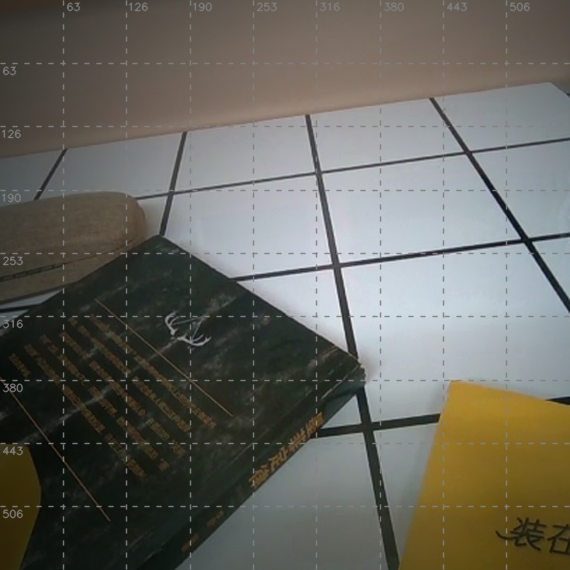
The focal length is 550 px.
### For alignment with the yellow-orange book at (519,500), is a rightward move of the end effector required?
yes

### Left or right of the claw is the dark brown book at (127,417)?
left

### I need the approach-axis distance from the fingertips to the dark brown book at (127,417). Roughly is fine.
around 9cm

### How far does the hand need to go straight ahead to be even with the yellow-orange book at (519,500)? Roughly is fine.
around 5cm

